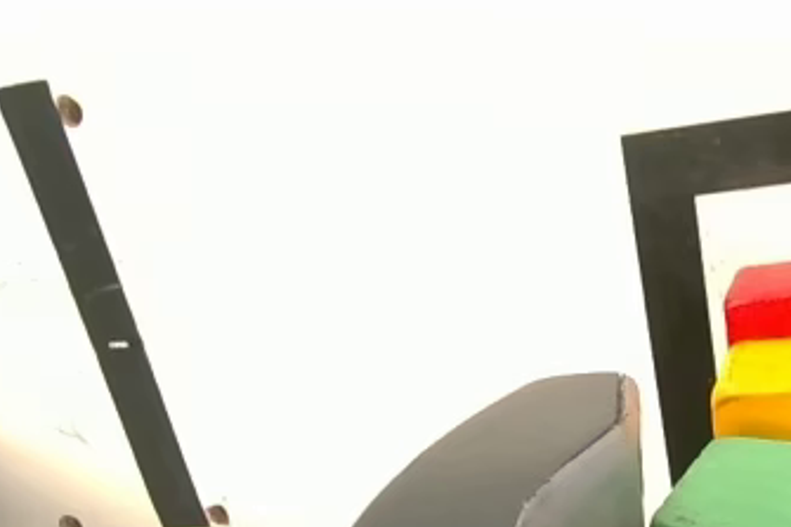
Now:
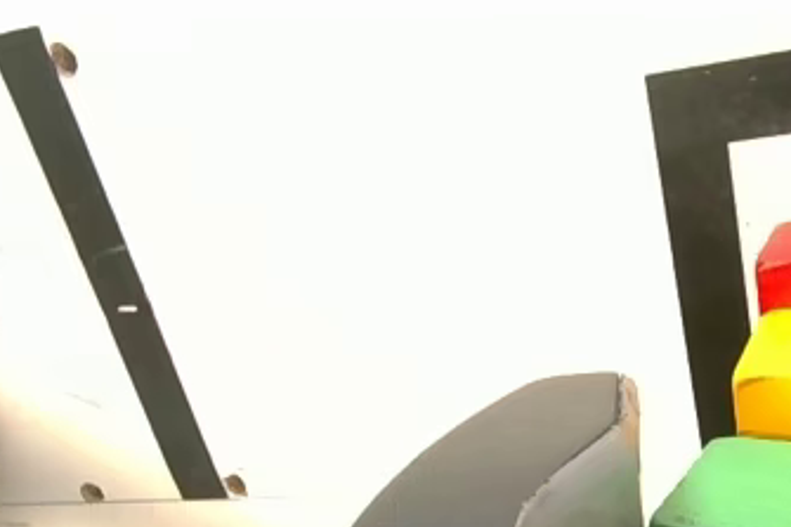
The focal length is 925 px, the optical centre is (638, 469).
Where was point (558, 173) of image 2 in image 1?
[540, 221]
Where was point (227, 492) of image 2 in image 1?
[209, 522]
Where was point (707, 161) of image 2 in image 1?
[676, 212]
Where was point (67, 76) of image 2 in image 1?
[71, 126]
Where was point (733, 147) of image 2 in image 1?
[699, 200]
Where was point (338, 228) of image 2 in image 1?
[331, 269]
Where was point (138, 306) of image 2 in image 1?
[129, 341]
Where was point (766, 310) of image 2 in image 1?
[734, 342]
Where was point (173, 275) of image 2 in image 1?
[166, 313]
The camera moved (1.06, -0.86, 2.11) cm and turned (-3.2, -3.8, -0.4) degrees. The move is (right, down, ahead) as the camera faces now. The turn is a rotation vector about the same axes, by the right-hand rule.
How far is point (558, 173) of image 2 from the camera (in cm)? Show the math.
Same point in image 1: (540, 221)
Lens distortion: small
With the camera's turn undone = (540, 221) rotated by (3.2, 3.8, 0.4) degrees = (603, 166)
Shift in x = 603 - 558 = 45 px
Pixels from centre = 603 - 638 = -35 px
Depth = (focal length * move right - pixels from centre * move ahead) / shift = (925 * 1.06 - (-35) * 2.11) / 45 = (980.5 - (-73.85)) / 45 = 1054.35 / 45 = 23.4 cm
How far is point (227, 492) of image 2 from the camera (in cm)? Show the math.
Same point in image 1: (209, 522)
Lens distortion: small
With the camera's turn undone = (209, 522) rotated by (3.2, 3.8, 0.4) degrees = (282, 467)
Shift in x = 282 - 227 = 55 px
Pixels from centre = 282 - 638 = -356 px
Depth = (focal length * move right - pixels from centre * move ahead) / shift = (925 * 1.06 - (-356) * 2.11) / 55 = (980.5 - (-751.16)) / 55 = 1731.66 / 55 = 31.5 cm
